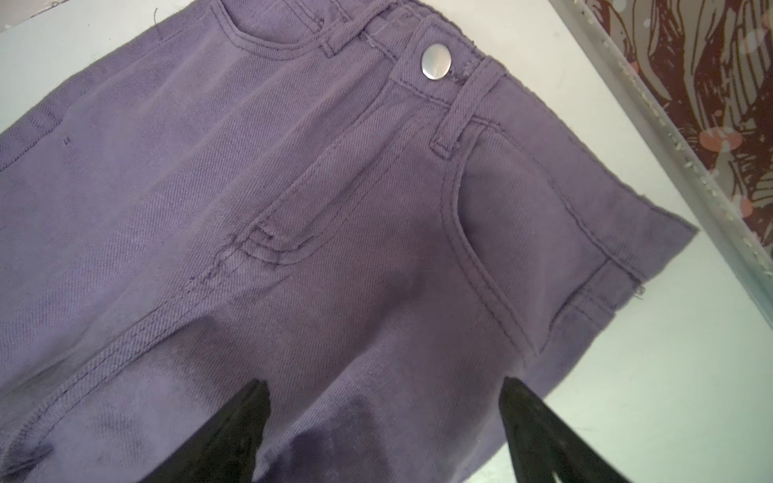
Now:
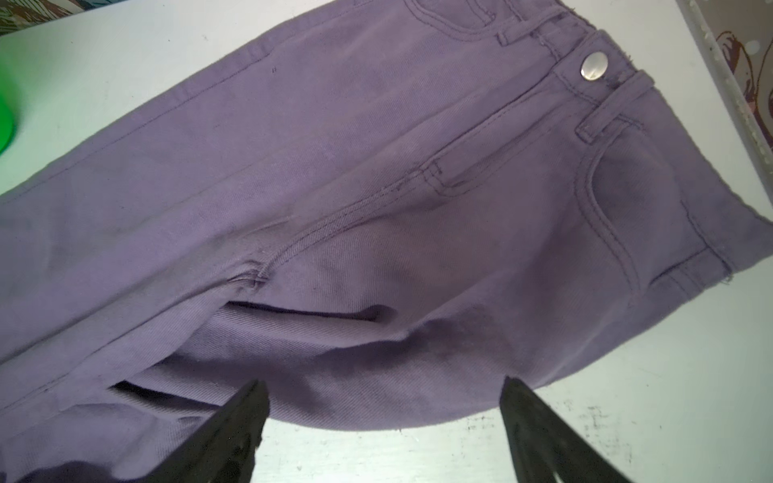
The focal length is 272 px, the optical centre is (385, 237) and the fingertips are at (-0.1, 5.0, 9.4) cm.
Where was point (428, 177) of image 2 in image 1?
[251, 250]
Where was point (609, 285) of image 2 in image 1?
[489, 357]
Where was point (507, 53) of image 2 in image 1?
[335, 66]
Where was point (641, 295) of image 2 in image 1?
[540, 346]
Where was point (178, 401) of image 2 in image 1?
out of view
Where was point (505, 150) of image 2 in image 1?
[356, 186]
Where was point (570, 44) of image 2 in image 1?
[404, 40]
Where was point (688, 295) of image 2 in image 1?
[598, 325]
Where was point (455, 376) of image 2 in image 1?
out of view
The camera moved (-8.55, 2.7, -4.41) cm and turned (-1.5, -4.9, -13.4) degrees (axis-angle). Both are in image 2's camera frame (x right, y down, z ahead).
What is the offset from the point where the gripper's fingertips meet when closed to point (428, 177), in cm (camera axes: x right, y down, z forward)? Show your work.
In image 1: (251, 250)
Lens distortion: small
With the camera's turn undone = (251, 250) rotated by (1.5, 4.9, 13.4) degrees = (280, 215)
Shift in x = 280 - 428 = -148 px
Pixels from centre = 280 - 385 = -105 px
Depth = (focal length · move right - pixels from centre · move ahead) / shift = (272 · (-8.55) - (-105) · (-4.41)) / (-148) = (-2325.6 - 463.05) / (-148) = -2788.65 / (-148) = 18.8 cm
Right of the camera ≈ 3.0 cm
Down from the camera ≈ -3.9 cm
Offset = (right, down, depth) - fingertips = (3.0, -3.9, 18.8) - (-0.1, 5.0, 9.4) = (3.1, -8.9, 9.4) cm
Is that point where the fingertips would close? no
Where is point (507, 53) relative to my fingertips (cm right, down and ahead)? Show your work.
In image 1: (335, 66)
Lens distortion: small
With the camera's turn undone = (335, 66) rotated by (1.5, 4.9, 13.4) degrees = (400, 53)
Shift in x = 400 - 507 = -107 px
Pixels from centre = 400 - 385 = 15 px
Depth = (focal length · move right - pixels from centre · move ahead) / shift = (272 · (-8.55) - 15 · (-4.41)) / (-107) = (-2325.6 - (-66.15)) / (-107) = -2259.45 / (-107) = 21.1 cm
Right of the camera ≈ 9.5 cm
Down from the camera ≈ -13.4 cm
Offset = (right, down, depth) - fingertips = (9.5, -13.4, 21.1) - (-0.1, 5.0, 9.4) = (9.6, -18.4, 11.7) cm
Is that point where the fingertips would close? no
